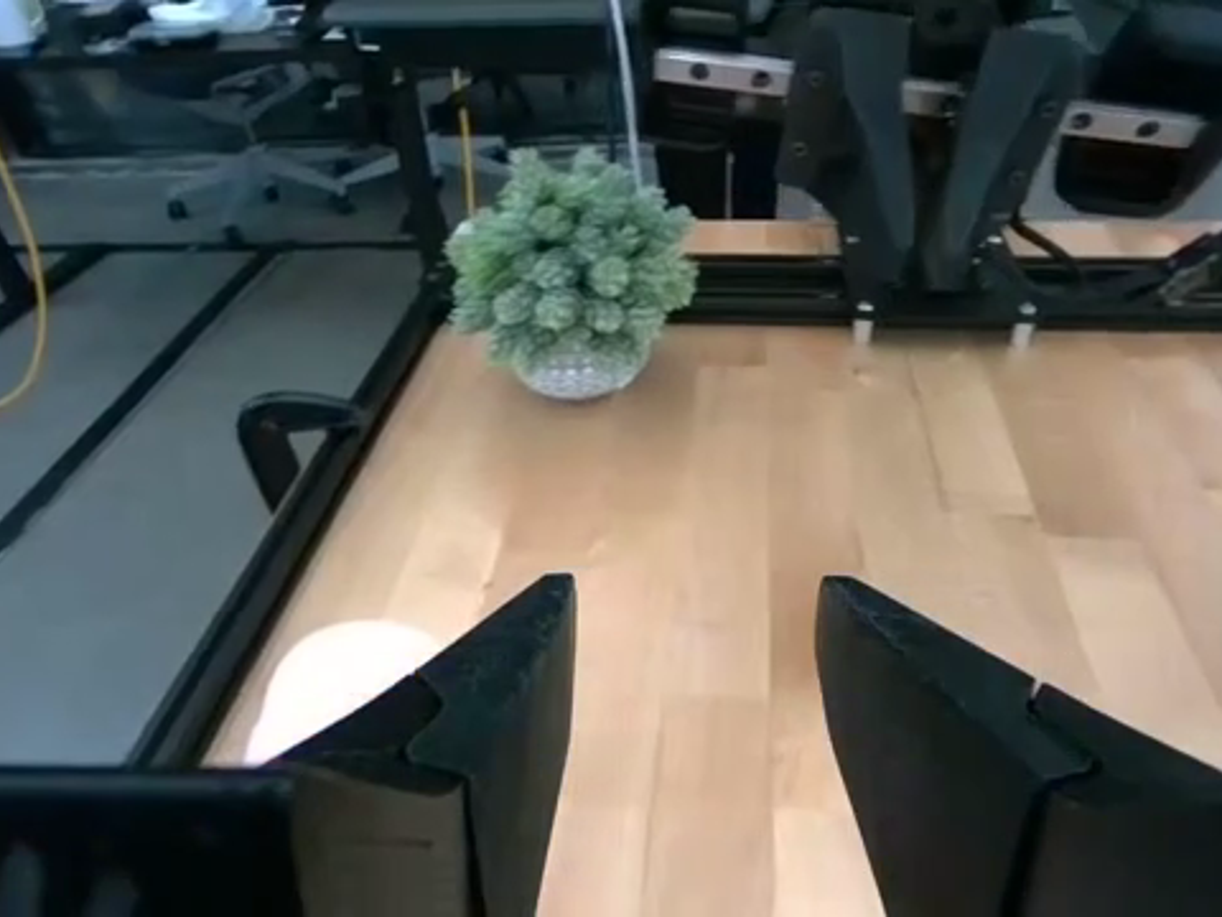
> Set the gripper width for the green potted plant at (568, 271): how wide is it (millimeters)? No need to be exact.
123 mm
